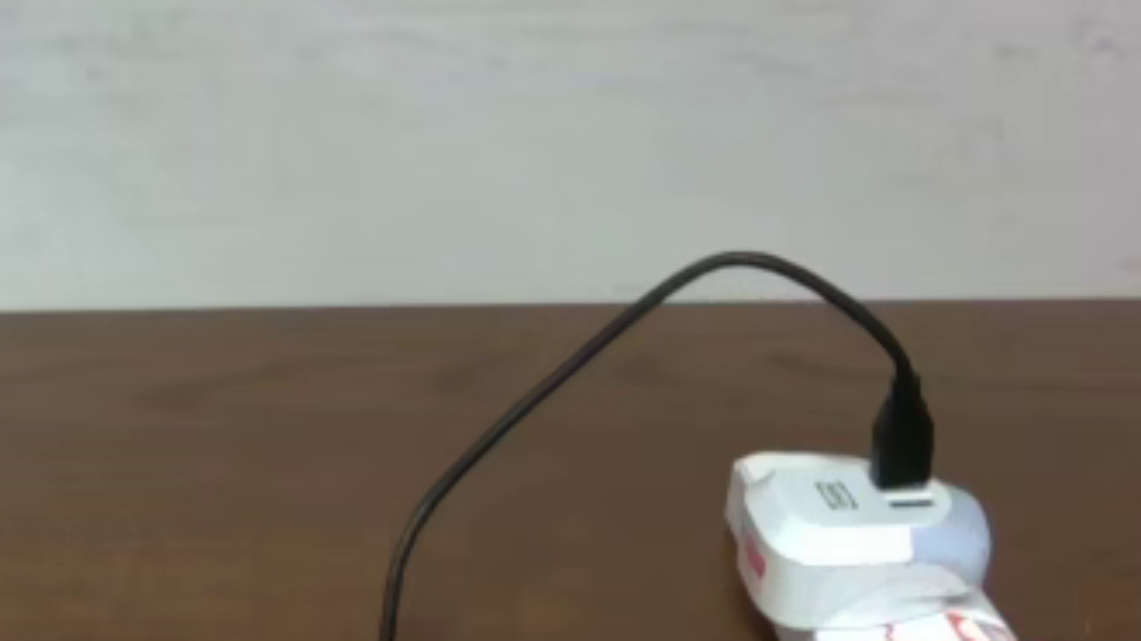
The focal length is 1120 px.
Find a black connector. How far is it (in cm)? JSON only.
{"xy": [904, 439], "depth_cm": 33.4}
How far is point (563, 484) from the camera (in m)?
0.457
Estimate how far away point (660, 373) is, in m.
0.538
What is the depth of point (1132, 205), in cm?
57.9
